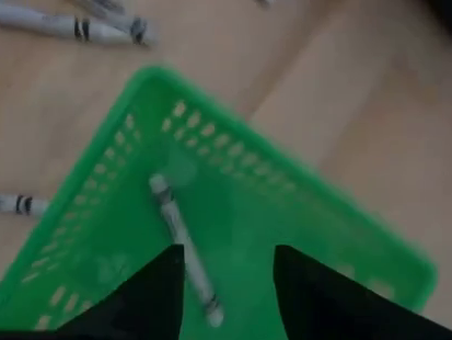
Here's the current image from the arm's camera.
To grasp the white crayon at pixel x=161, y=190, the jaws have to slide left.
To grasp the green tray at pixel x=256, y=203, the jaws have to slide right.
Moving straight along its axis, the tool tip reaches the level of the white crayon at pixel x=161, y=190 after 67 millimeters.
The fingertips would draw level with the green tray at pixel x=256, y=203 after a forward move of 81 millimeters.
